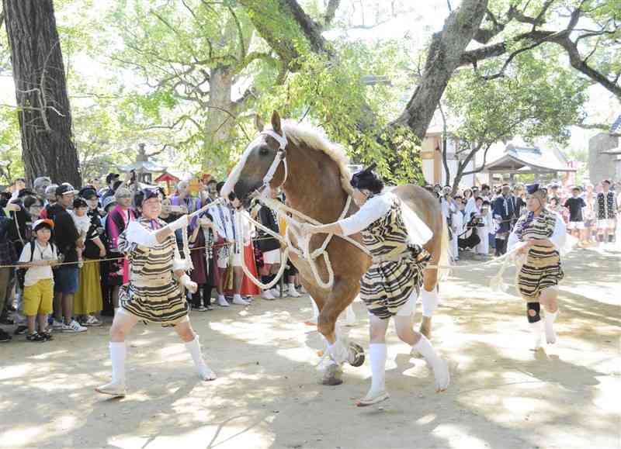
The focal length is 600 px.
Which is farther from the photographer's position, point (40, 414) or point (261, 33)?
point (261, 33)

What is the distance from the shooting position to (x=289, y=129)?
514cm

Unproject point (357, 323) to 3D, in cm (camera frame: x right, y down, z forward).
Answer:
(62, 132, 797)

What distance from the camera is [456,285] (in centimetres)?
1133

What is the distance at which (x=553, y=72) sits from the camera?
73.6ft

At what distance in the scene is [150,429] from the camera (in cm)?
430

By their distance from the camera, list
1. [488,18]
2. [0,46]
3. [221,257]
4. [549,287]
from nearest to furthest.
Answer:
1. [549,287]
2. [221,257]
3. [488,18]
4. [0,46]

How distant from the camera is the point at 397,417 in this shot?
4.36 meters

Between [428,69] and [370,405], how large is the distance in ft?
30.1

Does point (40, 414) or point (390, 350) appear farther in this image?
point (390, 350)

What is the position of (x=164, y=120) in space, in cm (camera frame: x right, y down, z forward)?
(-732, -520, 2995)

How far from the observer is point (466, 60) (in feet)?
45.2

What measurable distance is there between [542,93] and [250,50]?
1072cm

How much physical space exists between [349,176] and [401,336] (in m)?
1.55

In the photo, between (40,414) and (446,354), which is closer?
(40,414)

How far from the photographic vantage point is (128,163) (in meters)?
32.3

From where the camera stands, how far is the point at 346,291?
5191 mm

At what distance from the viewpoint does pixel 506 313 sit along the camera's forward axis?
8.34 meters

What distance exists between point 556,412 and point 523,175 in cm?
5640

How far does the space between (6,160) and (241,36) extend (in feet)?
59.3

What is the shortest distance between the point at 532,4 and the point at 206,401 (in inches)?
593

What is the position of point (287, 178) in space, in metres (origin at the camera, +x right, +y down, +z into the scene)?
(-0.19, -0.39, 5.05)

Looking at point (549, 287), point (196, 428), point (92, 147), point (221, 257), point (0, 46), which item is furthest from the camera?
point (92, 147)
